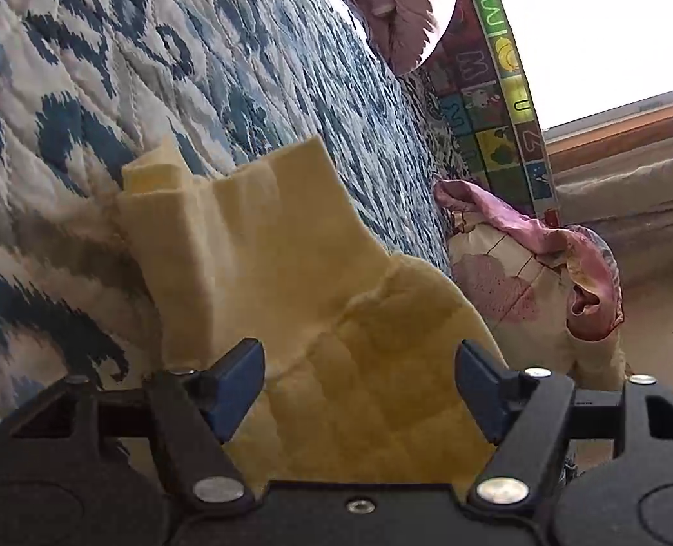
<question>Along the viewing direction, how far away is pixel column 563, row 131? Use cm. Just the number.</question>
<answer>180.6</answer>
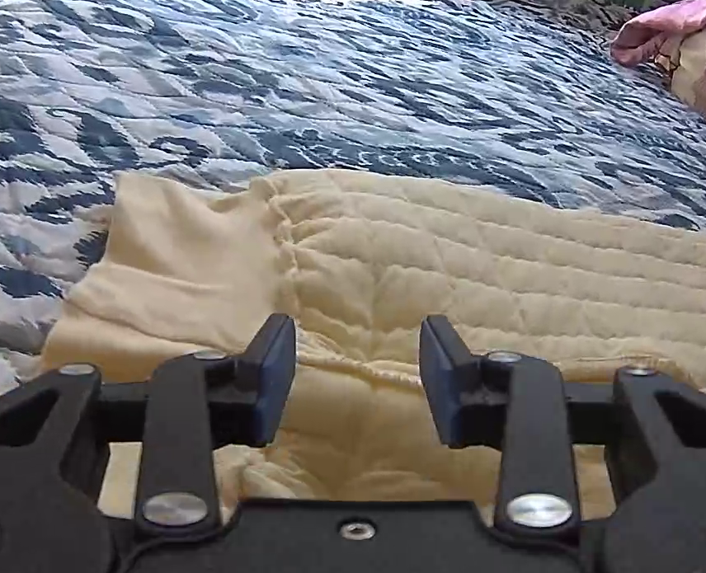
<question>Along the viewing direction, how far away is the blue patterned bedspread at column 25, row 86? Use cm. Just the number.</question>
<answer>36.3</answer>
